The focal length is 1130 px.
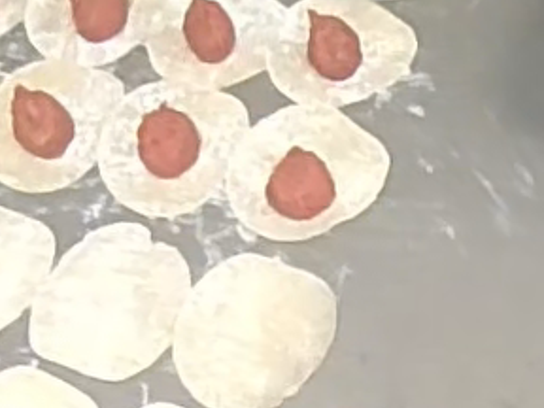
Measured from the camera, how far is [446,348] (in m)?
0.549

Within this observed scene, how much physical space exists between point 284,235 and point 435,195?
0.083m

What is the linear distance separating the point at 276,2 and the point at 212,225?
15.5 centimetres

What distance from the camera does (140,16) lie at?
2.218 ft

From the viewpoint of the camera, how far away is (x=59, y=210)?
61.1 cm

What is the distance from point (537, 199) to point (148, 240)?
20.5cm

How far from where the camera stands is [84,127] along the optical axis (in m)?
0.635

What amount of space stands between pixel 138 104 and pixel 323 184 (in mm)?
120

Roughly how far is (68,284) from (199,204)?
79mm

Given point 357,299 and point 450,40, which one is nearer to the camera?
point 357,299

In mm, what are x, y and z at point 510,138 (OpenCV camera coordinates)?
(130, -35, 611)

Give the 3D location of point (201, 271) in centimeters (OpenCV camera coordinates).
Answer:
(-3.6, 3.4, 58.4)

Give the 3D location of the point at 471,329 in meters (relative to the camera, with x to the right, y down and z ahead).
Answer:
(0.098, 0.062, 0.554)

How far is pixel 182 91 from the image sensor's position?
643mm

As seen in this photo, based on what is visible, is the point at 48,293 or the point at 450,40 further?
the point at 450,40

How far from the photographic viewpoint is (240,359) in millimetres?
556

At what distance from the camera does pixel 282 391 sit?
0.546 meters

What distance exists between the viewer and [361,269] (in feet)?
1.885

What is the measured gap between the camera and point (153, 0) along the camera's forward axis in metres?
0.684

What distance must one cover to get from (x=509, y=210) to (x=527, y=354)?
3.17 inches

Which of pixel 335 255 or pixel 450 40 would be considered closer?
pixel 335 255
